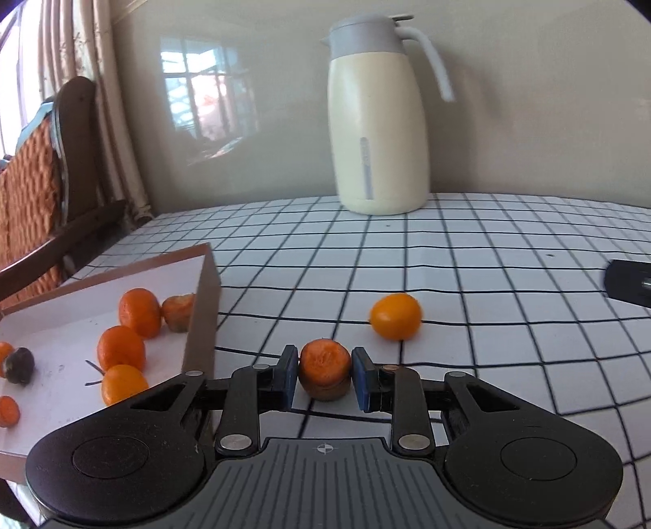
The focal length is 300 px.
1. Tallying items from right to left across the image, does the peeled fruit @ x=177, y=307 get tallied before the cream thermos jug?
No.
2. If the peeled fruit @ x=177, y=307 shifted slightly right in the frame, would the horizontal distance between the peeled fruit @ x=177, y=307 and the whole small orange @ x=396, y=316 shrink?
Yes.
